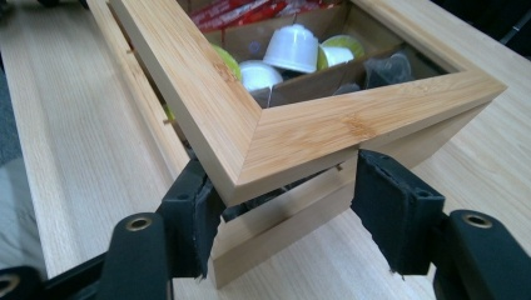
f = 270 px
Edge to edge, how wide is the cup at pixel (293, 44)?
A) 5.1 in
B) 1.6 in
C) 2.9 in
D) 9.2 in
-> B
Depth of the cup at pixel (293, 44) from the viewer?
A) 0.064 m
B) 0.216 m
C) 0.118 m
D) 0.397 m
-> B
